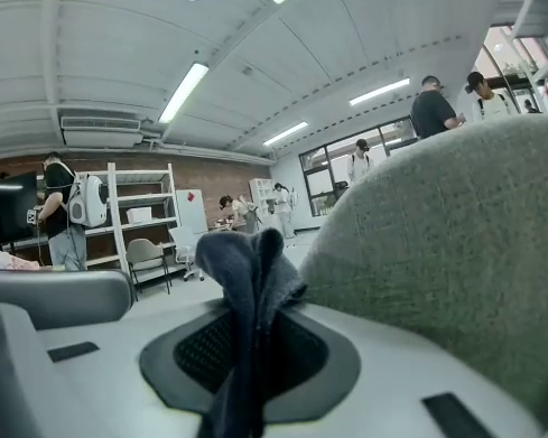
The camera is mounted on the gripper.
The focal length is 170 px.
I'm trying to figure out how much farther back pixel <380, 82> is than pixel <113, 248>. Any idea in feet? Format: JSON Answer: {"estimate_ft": 1.4}
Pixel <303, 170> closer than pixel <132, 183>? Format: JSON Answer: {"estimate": false}
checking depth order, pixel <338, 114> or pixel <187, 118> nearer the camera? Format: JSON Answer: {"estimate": "pixel <187, 118>"}
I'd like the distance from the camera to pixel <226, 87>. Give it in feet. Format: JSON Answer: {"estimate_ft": 7.4}
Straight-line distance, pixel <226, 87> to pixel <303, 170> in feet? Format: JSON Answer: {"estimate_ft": 11.4}
